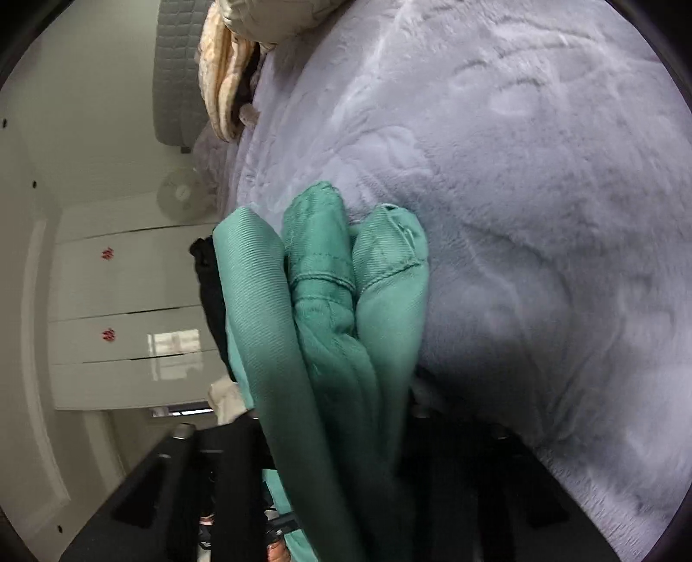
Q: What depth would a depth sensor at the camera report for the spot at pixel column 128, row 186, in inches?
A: 66 in, roughly.
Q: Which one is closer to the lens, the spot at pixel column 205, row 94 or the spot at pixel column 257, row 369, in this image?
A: The spot at pixel column 257, row 369 is in front.
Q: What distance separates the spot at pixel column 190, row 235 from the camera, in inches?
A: 79 in, roughly.
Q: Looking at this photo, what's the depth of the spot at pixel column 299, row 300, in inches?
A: 3 in, roughly.
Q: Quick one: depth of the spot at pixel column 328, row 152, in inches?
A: Estimated at 5 in.
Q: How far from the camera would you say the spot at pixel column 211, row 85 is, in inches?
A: I'd say 15 in.
